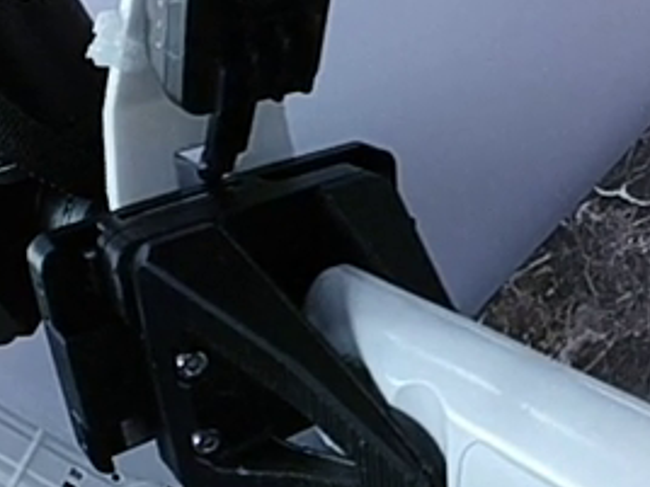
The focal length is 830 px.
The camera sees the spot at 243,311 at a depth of 6.5 inches.
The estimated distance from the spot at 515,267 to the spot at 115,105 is 23.5 inches.
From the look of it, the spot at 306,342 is 6.3 inches from the camera.
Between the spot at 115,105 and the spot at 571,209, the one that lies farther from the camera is the spot at 571,209.
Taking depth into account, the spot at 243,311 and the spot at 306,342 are 0.6 inches apart.
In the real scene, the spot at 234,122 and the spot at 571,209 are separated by 23.5 inches, point to point.
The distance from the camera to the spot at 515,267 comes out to 29.3 inches.
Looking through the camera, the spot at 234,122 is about 7.6 inches away.
